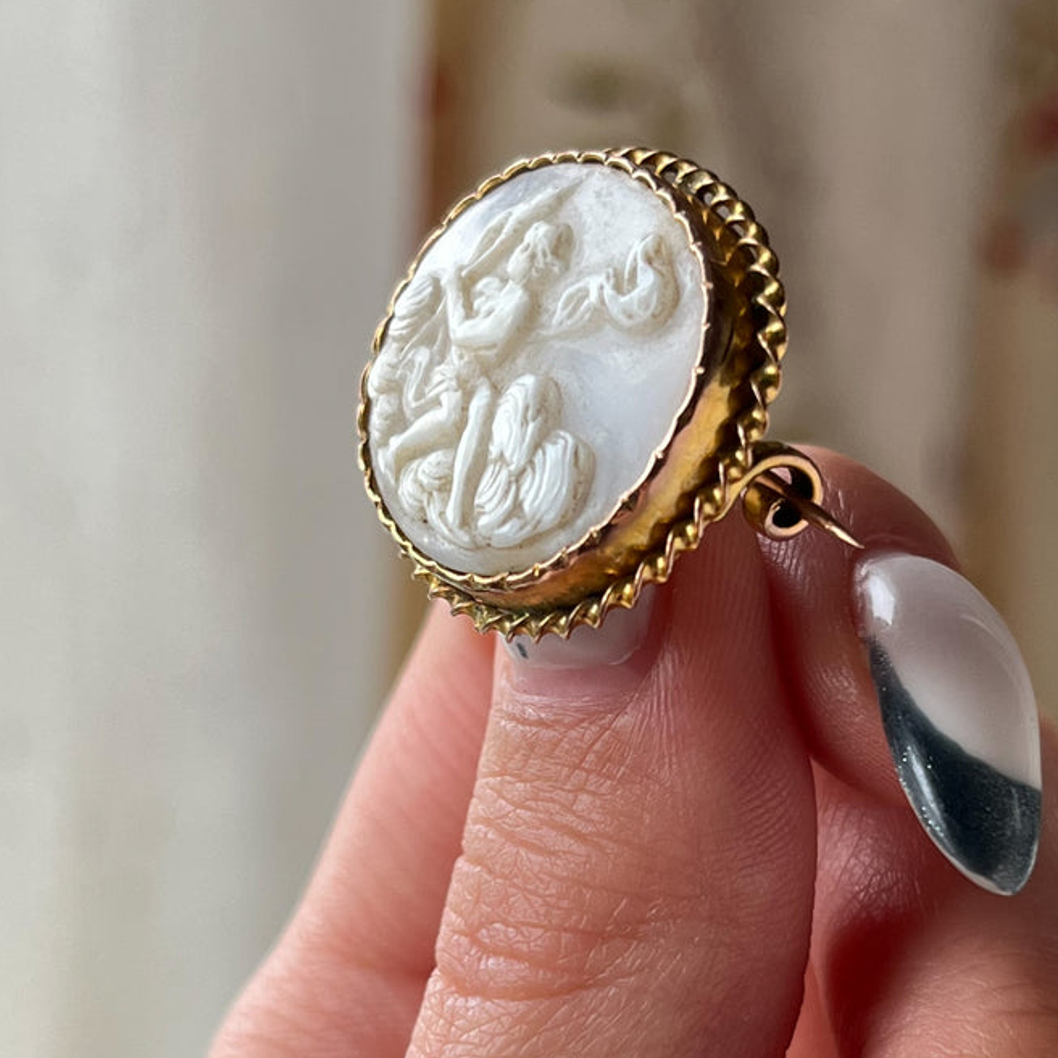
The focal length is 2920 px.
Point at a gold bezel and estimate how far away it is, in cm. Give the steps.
Location: (683, 452)
Endpoints: (529, 633), (739, 200)
Apparent span = √((739 − 529)² + (633 − 200)²) = 481 px
Actual span ≈ 2.5 cm
Distance from the camera = focal length × actual span ÷ apparent span = 2920 × 2.5 ÷ 481 = 15.2 cm
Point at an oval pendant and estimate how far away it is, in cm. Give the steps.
Location: (571, 387)
Endpoints: (460, 610), (687, 163)
Apparent span = √((687 − 460)² + (610 − 163)²) = 501 px
Actual span ≈ 2.6 cm
Distance from the camera = focal length × actual span ÷ apparent span = 2920 × 2.6 ÷ 501 = 15.2 cm
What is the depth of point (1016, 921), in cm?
15.4
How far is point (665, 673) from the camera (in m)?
0.15
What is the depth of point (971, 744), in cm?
14.7
